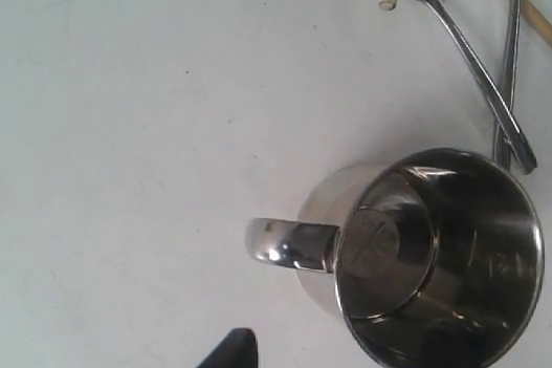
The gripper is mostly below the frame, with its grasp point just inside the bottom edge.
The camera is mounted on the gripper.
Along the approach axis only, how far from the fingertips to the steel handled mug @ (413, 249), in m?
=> 0.128 metres
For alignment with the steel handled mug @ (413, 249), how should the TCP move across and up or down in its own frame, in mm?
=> right by 37 millimetres, down by 25 millimetres
